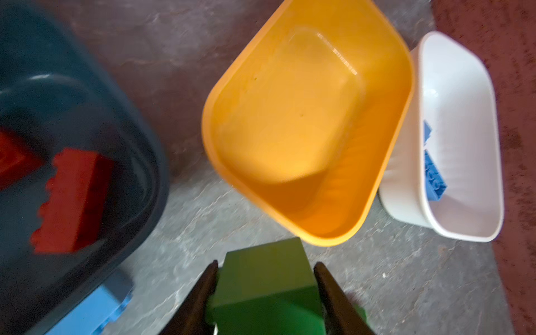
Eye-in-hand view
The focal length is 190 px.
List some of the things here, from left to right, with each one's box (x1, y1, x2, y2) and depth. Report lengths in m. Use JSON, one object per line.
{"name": "red toy block", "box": [30, 148, 113, 253], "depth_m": 0.125}
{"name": "blue toy block", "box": [46, 270, 133, 335], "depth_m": 0.128}
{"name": "yellow plastic container", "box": [202, 0, 414, 246], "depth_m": 0.233}
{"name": "white plastic container", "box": [379, 32, 504, 242], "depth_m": 0.316}
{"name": "blue toy block", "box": [424, 150, 447, 201], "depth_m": 0.275}

